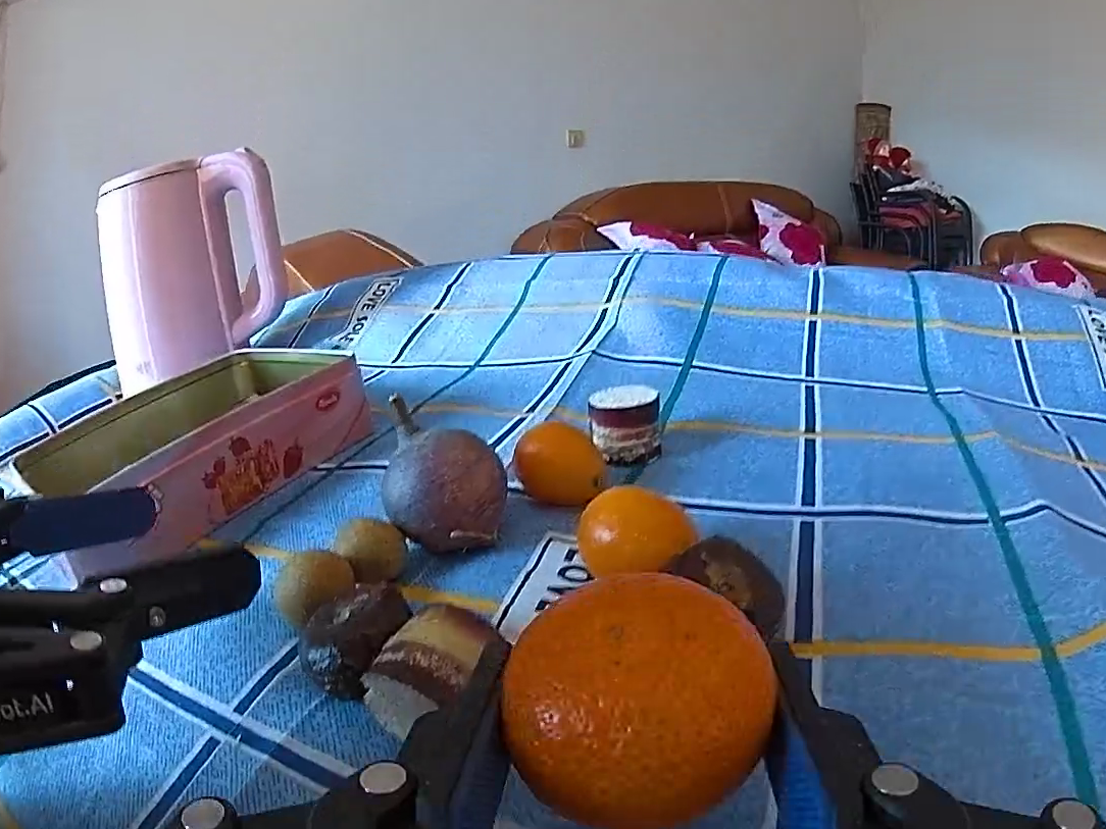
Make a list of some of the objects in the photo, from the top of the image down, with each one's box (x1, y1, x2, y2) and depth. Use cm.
- pink electric kettle: [97, 149, 285, 396]; 39.9 cm
- brown leather sofa: [511, 180, 920, 270]; 285.9 cm
- pink floral pillow: [752, 199, 826, 266]; 288.7 cm
- pink floral pillow: [598, 221, 767, 260]; 239.9 cm
- brown leather sofa: [242, 228, 421, 309]; 122.6 cm
- pink floral pillow: [1001, 256, 1095, 299]; 263.3 cm
- pink rectangular tin box: [1, 350, 372, 583]; 24.5 cm
- purple fig: [382, 396, 507, 554]; 21.1 cm
- small brown round fruit: [333, 517, 408, 583]; 20.6 cm
- dark brown dried fruit: [665, 536, 785, 639]; 17.6 cm
- small brown round fruit: [272, 551, 356, 629]; 18.4 cm
- dark brown dried fruit: [298, 584, 411, 700]; 15.6 cm

